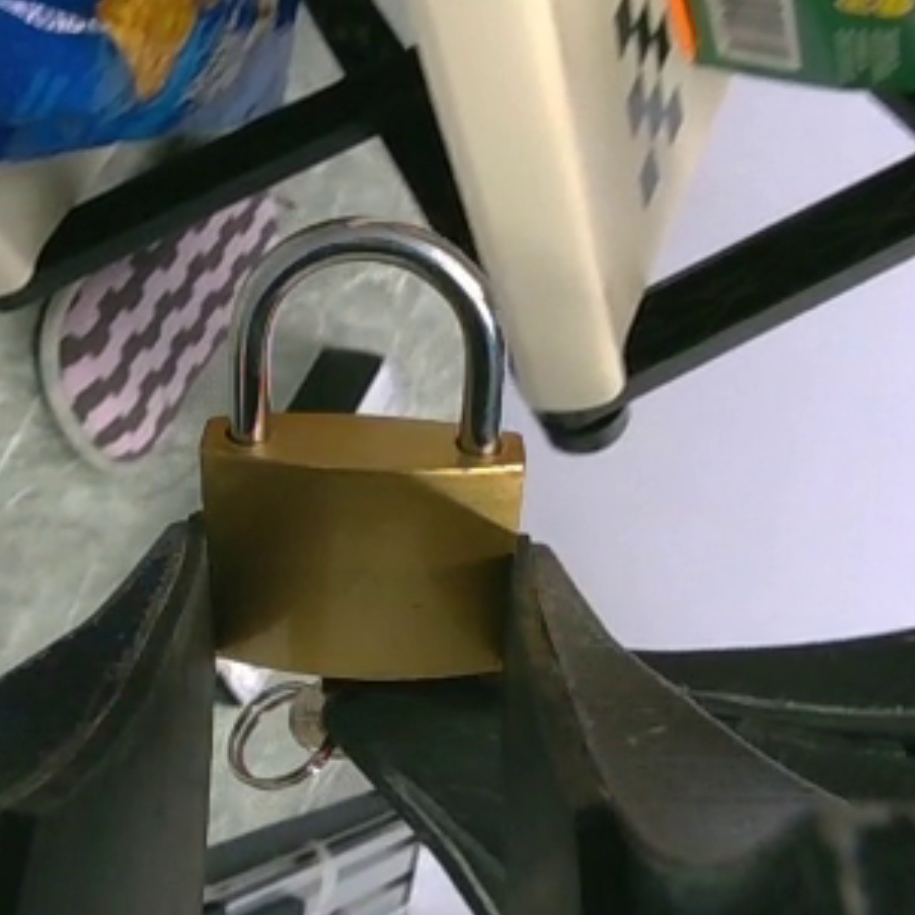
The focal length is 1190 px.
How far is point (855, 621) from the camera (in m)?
0.789
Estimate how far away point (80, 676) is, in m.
0.094
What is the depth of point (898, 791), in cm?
15.1
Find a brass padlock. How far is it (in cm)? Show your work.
Position in the image: (357, 530)
Opposite edges: (202, 451), (521, 451)
Apparent size = 521 - 202 = 319 px
Physical size ≈ 3.6 cm
Depth = focal length * physical size / apparent size = 1190 * 3.6 / 319 = 13.4 cm
